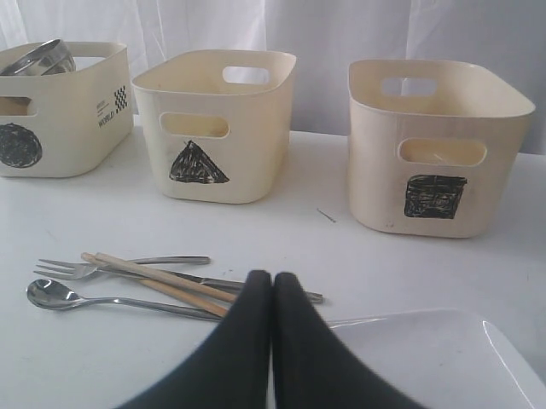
How far apart are the jaw tips and the plate seen at [426, 359] in centimetres? Leave out the unit.
25.3
